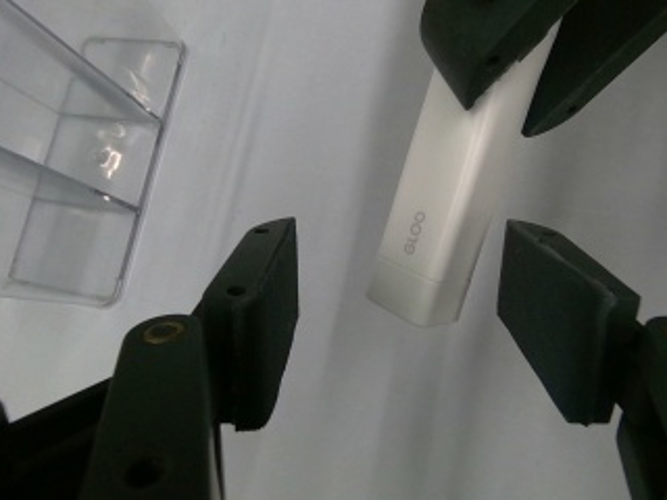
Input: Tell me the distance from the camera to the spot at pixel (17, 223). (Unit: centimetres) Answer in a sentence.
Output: Its depth is about 21.8cm.
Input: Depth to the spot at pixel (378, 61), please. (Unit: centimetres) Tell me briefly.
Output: Roughly 19.2cm.
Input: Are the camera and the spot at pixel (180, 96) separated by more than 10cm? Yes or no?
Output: Yes.
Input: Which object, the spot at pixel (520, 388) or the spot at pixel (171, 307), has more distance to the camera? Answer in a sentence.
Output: I think the spot at pixel (171, 307).
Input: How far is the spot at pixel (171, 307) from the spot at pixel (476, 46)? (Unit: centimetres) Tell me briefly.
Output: Just about 15.6cm.
